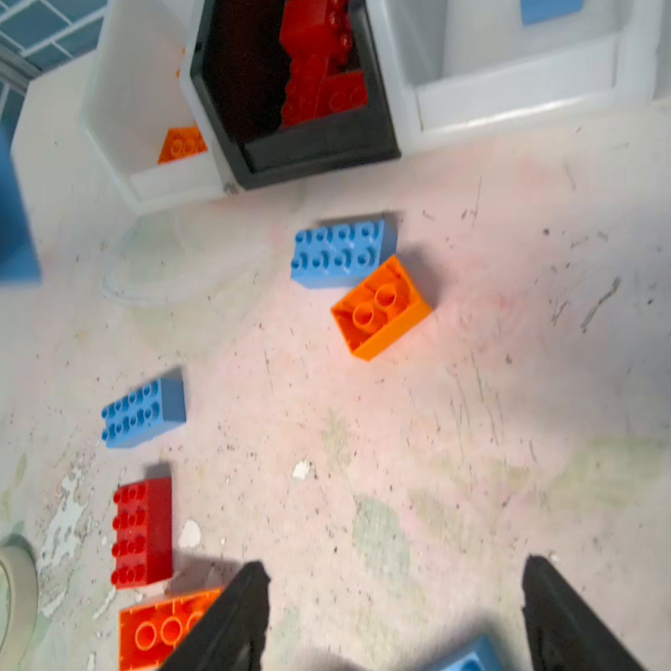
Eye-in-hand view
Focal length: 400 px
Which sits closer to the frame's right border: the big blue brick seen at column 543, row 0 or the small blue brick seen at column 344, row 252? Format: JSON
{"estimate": "the big blue brick"}
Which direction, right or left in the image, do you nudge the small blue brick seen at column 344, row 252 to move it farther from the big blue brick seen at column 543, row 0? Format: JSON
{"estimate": "left"}
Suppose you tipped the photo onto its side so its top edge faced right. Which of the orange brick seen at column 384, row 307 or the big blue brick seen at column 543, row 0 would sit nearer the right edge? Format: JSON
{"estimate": "the big blue brick"}
